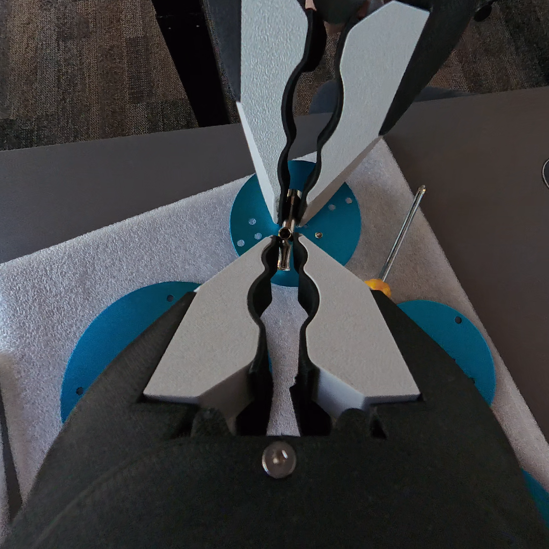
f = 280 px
Between the spot at 417,65 and the spot at 394,373, which is at greater depth?
spot at 417,65
Which has more distance from the camera: the spot at 373,546 or the spot at 73,370?
spot at 73,370
Can you tell how far the spot at 126,334 is from the camera? Answer in inches. Number only.
6.9
Nearer to camera: the spot at 412,335, or the spot at 384,484?
spot at 384,484
